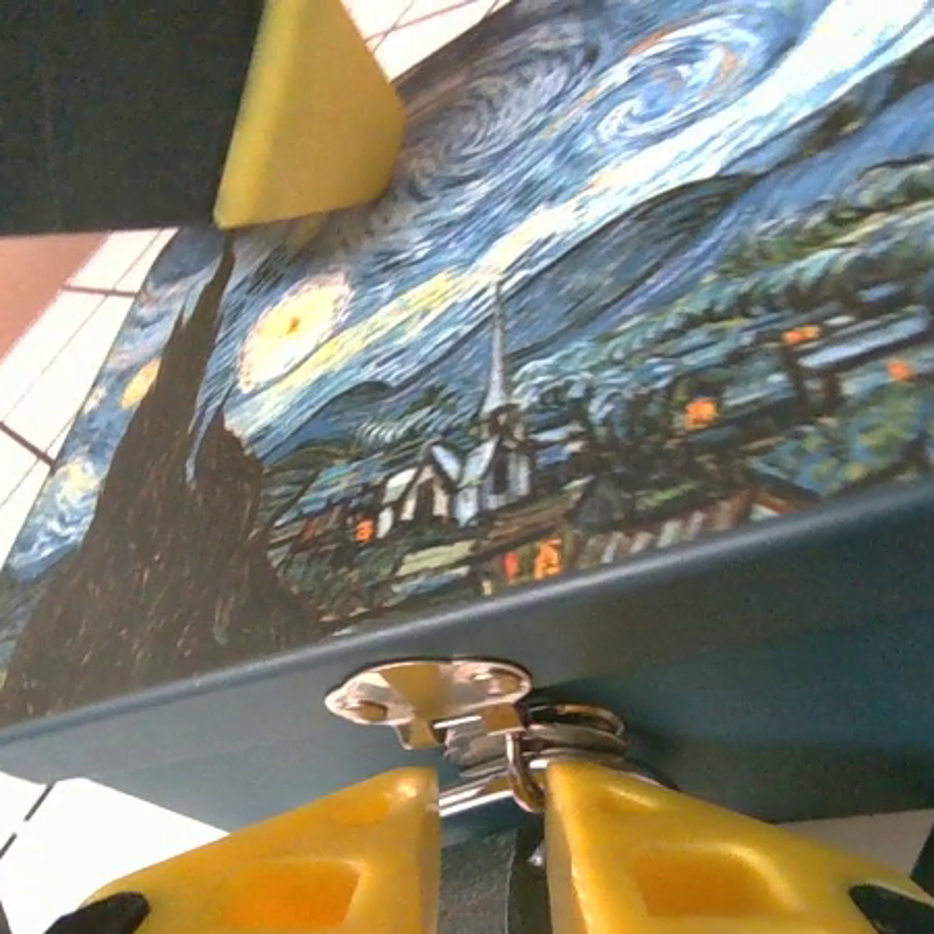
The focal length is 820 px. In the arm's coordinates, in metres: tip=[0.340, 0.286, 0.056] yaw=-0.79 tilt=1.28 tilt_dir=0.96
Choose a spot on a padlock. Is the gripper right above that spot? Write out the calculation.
Padlock: pixel (514, 779)
Going straight down, the gripper lands at: (489, 807)
Error right in the image ≈ 0.004 m
Error up in the image ≈ 0.001 m
Image right, in the arm's axes = (cos(yaw), sin(yaw)) = (cos(-0.79), sin(-0.79)) = (0.704, -0.710)
Image up, in the arm's axes = (-sin(yaw), cos(yaw)) = (0.710, 0.704)
Move = error right × image right + error up × image up = 0.004 × (0.704, -0.710) + 0.001 × (0.710, 0.704) = (0.004, -0.002) m
Target = tip + move = (0.340, 0.286) + (0.004, -0.002) = (0.344, 0.284) m
Length of the move = √(0.004² + (-0.002)²) = 0.004 m
Lined up (within 0.02 m)? 0.004 < 0.02, so yes
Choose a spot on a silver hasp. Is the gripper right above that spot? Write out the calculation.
Silver hasp: pixel (433, 694)
Going straight down, the gripper lands at: (489, 807)
Error right in the image ≈ 0.005 m (measured in the arm's xy plane; from this camera angle, the point appears left of the landing spot)
Error up in the image ≈ 0.004 m
Image right, in the arm's axes = (cos(yaw), sin(yaw)) = (cos(-0.79), sin(-0.79)) = (0.704, -0.710)
Image up, in the arm's axes = (-sin(yaw), cos(yaw)) = (0.710, 0.704)
Move = error right × image right + error up × image up = 0.005 × (0.704, -0.710) + 0.004 × (0.710, 0.704) = (0.006, -0.001) m
Target = tip + move = (0.340, 0.286) + (0.006, -0.001) = (0.346, 0.285) m
Length of the move = √(0.006² + (-0.001)²) = 0.006 m
Lined up (within 0.02 m)? 0.006 < 0.02, so yes
